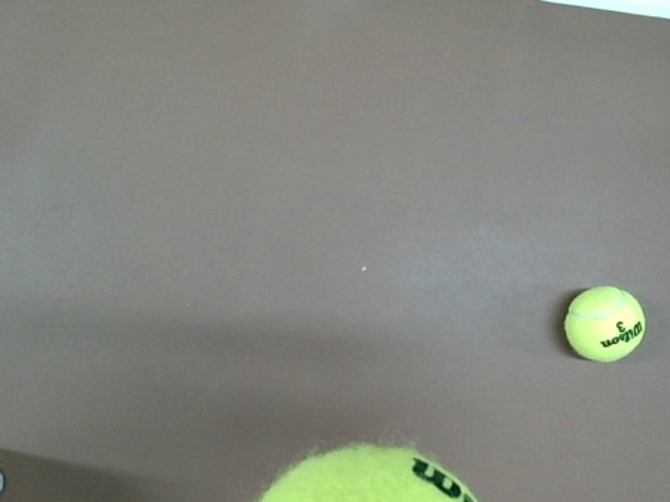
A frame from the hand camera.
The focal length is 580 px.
the yellow-green tennis ball at (605, 323) span across: 3 inches
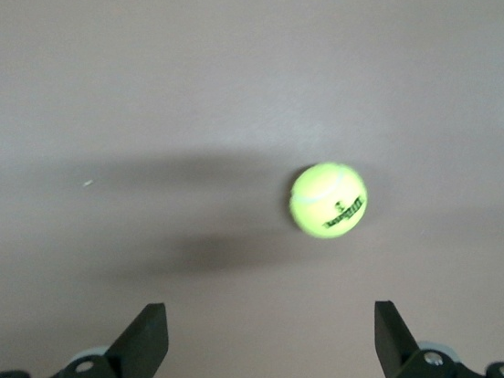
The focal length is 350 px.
the tennis ball span across: 3 inches
